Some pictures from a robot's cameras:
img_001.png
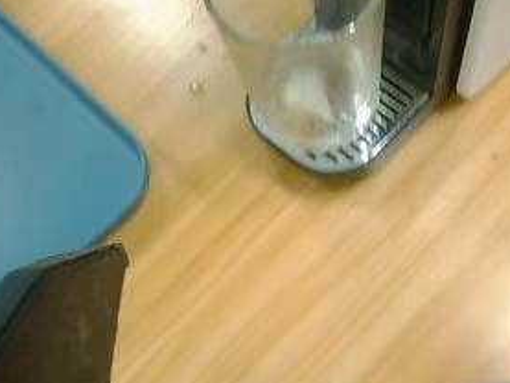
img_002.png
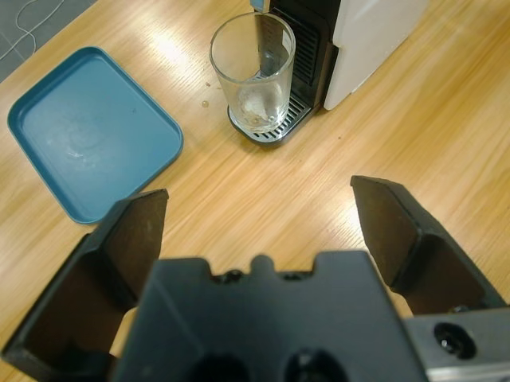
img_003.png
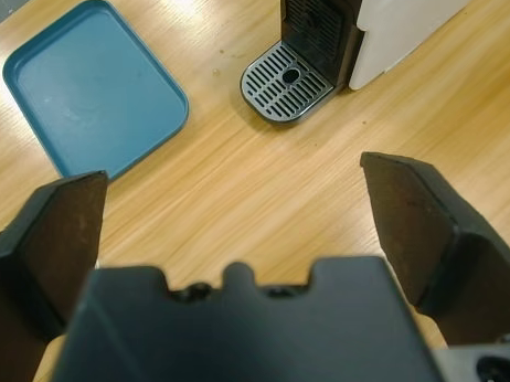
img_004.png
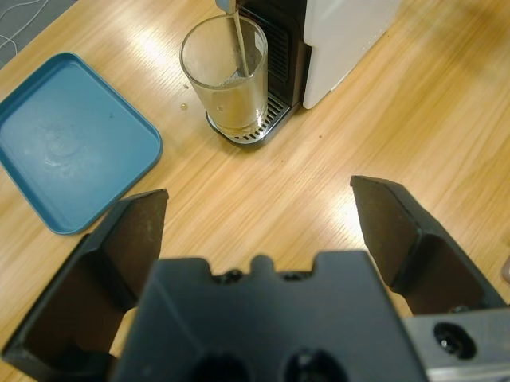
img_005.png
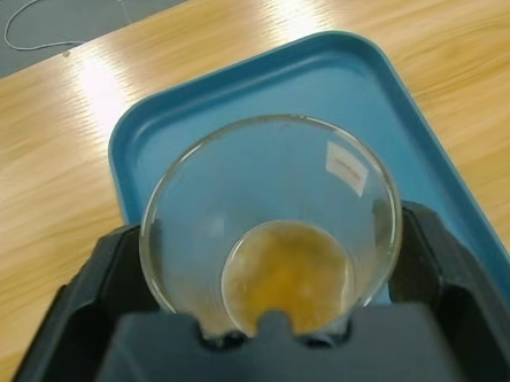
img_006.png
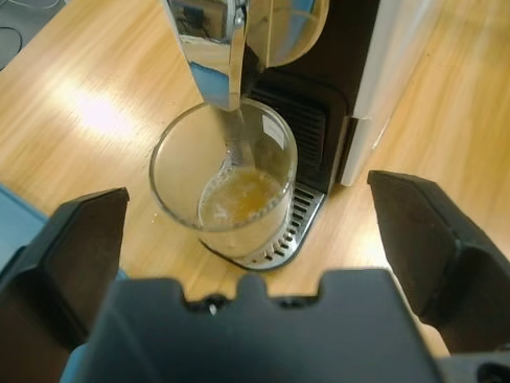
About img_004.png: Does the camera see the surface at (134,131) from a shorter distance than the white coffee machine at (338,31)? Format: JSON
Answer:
{"result": false}
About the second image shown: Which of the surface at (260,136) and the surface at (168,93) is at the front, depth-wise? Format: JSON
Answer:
{"result": "surface at (260,136)"}
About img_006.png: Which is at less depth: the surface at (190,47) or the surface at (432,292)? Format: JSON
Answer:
{"result": "surface at (432,292)"}
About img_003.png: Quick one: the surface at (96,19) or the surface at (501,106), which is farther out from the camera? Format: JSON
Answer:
{"result": "surface at (96,19)"}
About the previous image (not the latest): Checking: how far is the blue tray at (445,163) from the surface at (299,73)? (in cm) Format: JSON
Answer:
{"result_cm": 10.2}
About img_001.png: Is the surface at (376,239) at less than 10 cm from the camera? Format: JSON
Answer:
{"result": false}
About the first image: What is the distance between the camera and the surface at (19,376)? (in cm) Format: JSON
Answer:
{"result_cm": 8.4}
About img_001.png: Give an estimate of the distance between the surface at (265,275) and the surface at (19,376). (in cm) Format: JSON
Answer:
{"result_cm": 21.5}
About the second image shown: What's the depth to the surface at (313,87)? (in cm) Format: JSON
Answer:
{"result_cm": 24.4}
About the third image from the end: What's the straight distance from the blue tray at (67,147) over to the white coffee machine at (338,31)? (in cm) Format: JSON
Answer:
{"result_cm": 34.1}
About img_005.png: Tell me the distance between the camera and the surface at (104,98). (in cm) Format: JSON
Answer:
{"result_cm": 23.5}
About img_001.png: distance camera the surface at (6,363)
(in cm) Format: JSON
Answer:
{"result_cm": 8.2}
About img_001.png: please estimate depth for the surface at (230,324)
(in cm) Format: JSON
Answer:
{"result_cm": 28.7}
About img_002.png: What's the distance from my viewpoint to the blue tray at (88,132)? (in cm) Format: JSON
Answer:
{"result_cm": 31.4}
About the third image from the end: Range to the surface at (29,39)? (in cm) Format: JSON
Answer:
{"result_cm": 135.4}
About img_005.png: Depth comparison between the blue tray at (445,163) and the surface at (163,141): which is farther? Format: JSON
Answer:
{"result": "surface at (163,141)"}
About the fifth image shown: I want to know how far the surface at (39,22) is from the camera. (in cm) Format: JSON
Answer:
{"result_cm": 149.5}
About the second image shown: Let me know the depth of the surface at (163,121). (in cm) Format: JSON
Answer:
{"result_cm": 31.0}
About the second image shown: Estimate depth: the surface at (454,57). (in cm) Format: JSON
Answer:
{"result_cm": 30.3}
